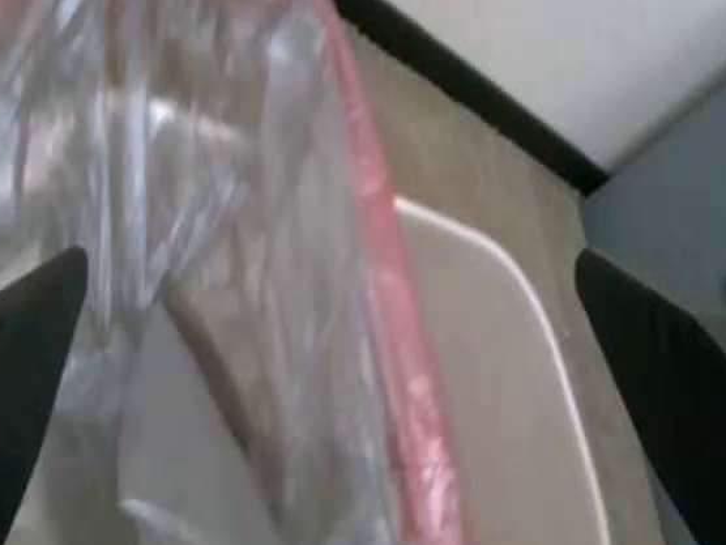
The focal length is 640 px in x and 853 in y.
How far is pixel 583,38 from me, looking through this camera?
Roughly 94.8 centimeters
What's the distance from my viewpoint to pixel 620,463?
Roughly 94.1 centimeters
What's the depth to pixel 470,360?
Roughly 31.3 centimeters
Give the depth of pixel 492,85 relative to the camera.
Roughly 97.9 centimeters
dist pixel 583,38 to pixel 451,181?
Roughly 24.3 centimeters
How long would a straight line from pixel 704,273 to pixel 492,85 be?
Roughly 36.7 centimeters
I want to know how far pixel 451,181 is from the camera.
Roughly 92.1 centimeters
